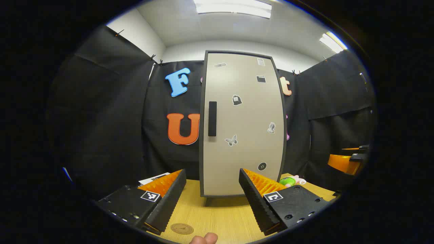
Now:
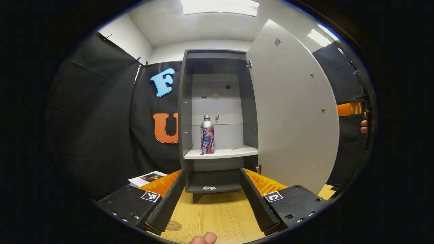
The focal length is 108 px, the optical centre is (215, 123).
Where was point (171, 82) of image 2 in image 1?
[186, 82]
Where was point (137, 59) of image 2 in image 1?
[152, 57]
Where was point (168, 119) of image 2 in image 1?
[182, 119]
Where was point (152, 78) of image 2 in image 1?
[166, 77]
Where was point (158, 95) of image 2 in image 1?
[172, 95]
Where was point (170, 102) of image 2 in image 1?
[184, 102]
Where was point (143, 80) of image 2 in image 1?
[157, 79]
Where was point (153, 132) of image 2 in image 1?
[166, 132]
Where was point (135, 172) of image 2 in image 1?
[145, 173]
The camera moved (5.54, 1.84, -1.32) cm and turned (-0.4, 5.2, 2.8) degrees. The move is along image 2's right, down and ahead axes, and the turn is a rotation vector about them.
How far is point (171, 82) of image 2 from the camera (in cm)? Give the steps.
Same point in image 1: (186, 82)
Lens distortion: too large to triangulate
Depth ≈ 92.7 cm
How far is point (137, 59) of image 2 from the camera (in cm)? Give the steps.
Same point in image 1: (152, 57)
Lens distortion: too large to triangulate
Depth ≈ 73.2 cm
